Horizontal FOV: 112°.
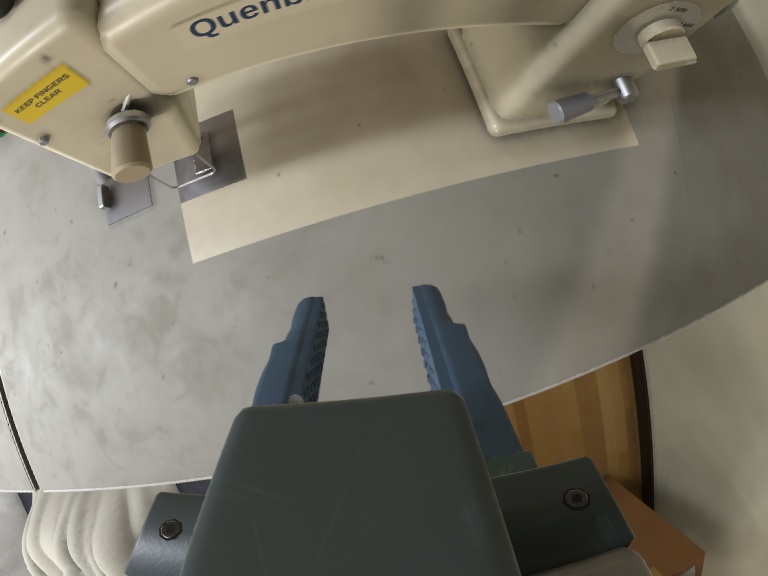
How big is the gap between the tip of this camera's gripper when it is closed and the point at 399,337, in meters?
0.143

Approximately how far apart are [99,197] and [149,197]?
0.053 meters

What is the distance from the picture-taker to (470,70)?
0.293 meters

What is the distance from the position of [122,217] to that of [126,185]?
0.031 metres

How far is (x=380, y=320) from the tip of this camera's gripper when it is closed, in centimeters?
13.9

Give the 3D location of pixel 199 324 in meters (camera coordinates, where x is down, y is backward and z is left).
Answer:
(0.031, -0.305, 0.156)

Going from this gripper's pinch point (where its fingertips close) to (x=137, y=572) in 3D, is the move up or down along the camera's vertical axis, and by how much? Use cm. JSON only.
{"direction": "down", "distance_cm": 3.6}

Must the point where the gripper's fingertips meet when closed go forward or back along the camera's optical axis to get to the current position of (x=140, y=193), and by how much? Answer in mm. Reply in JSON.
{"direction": "forward", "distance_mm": 134}

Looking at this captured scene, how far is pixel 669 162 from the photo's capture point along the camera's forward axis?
31.1 cm

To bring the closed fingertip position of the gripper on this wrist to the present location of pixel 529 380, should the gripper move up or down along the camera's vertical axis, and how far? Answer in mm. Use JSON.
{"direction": "down", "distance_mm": 69}

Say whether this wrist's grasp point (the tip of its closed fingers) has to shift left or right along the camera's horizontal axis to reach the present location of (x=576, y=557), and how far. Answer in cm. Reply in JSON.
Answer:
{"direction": "right", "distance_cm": 3.3}

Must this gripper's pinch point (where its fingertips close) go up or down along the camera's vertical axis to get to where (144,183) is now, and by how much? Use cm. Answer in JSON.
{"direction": "up", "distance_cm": 10.4}

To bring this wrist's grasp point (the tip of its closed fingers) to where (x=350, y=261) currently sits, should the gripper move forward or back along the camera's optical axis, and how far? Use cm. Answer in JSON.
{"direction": "forward", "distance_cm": 13.8}

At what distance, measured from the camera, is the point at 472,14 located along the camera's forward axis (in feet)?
0.505

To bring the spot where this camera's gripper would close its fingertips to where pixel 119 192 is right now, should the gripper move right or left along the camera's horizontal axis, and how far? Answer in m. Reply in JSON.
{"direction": "left", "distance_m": 0.242}

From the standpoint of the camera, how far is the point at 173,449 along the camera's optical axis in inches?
11.95

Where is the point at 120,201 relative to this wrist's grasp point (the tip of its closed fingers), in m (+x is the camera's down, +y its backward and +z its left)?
(-0.090, -0.133, 0.240)

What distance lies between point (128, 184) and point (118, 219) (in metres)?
0.034

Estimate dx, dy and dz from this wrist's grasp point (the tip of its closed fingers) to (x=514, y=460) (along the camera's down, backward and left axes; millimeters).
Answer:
(26, 97, -33)

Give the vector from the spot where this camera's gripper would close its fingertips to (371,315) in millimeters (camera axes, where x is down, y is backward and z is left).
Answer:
(13, -138, 4)
